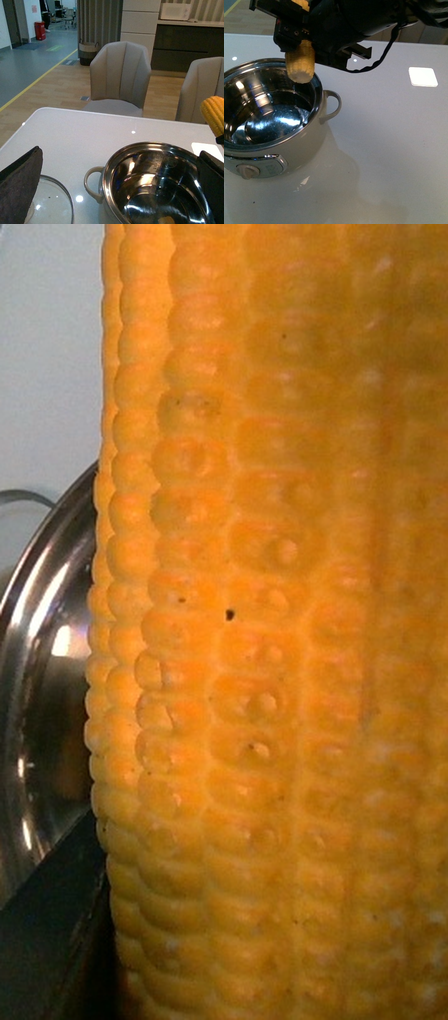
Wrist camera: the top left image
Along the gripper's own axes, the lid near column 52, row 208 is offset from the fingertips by 0.125m to the left, 0.345m down and 0.195m forward.
